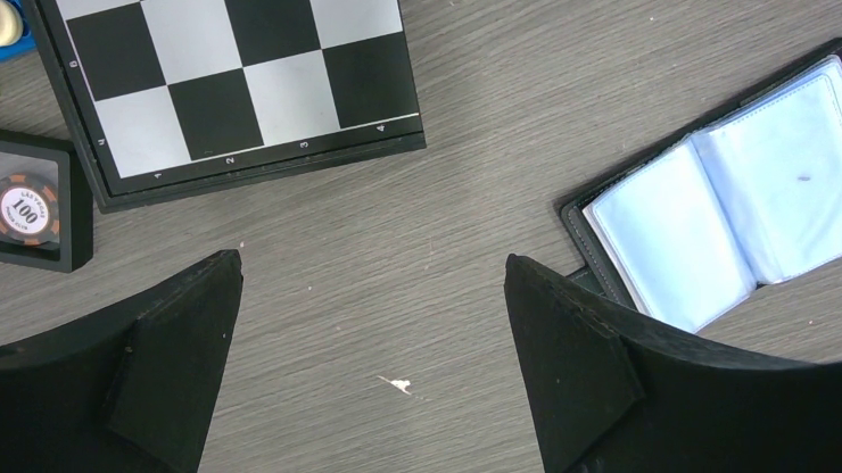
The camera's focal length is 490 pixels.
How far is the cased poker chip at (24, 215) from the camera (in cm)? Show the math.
True span ≈ 4.1 cm
Endpoints: (24, 173), (24, 245)
Apparent span = 245 - 173 = 72 px
Distance = focal length · true span / apparent span = 490 · 4.1 / 72 = 27.9 cm
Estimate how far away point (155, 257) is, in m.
0.284
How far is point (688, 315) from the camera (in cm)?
26.5
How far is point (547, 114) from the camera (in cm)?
25.2
